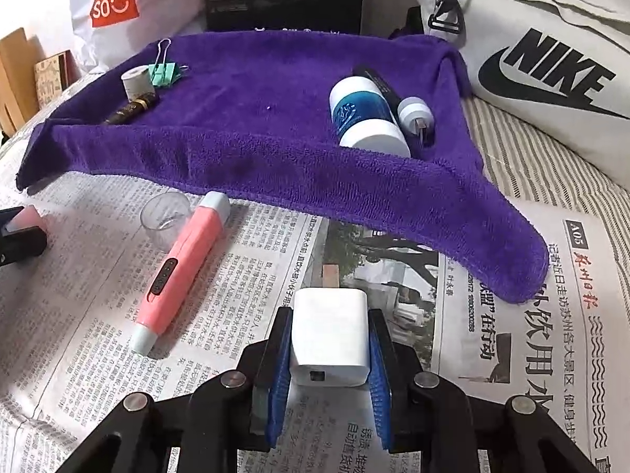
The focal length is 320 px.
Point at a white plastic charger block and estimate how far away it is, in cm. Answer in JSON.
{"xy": [330, 337], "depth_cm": 10.0}
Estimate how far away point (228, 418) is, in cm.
6.6
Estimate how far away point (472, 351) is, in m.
0.118
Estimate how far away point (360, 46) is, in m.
0.273
